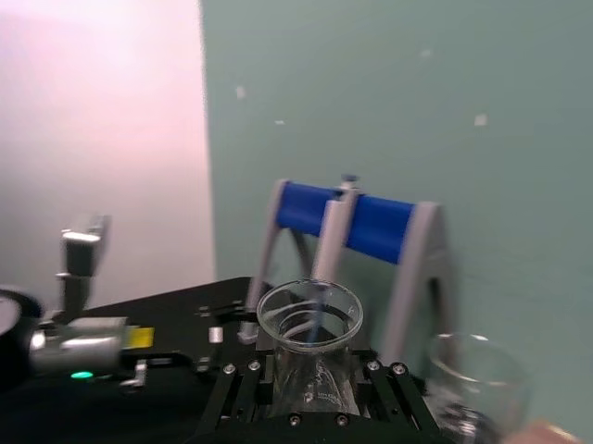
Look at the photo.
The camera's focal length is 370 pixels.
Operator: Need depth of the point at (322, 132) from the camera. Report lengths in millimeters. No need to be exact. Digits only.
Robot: 641
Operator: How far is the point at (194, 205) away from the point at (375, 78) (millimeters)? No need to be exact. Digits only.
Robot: 724
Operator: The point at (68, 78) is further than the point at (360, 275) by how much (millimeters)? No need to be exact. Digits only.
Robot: 267
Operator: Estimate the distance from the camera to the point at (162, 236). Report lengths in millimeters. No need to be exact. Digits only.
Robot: 1070
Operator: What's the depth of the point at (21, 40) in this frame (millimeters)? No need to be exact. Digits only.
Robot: 819
